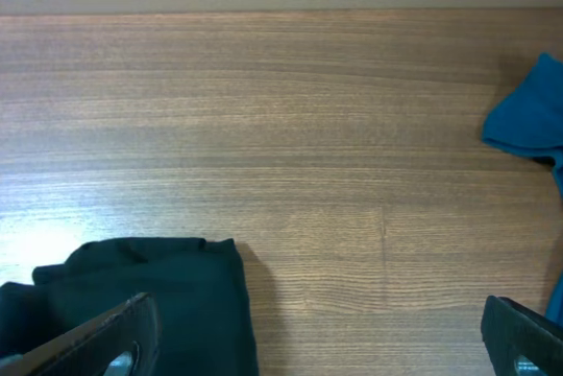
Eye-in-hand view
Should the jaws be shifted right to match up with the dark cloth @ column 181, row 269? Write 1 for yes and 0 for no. 0
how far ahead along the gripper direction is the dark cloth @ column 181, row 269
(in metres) 0.163m
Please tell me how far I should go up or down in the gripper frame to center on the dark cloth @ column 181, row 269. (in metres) 0.115m down
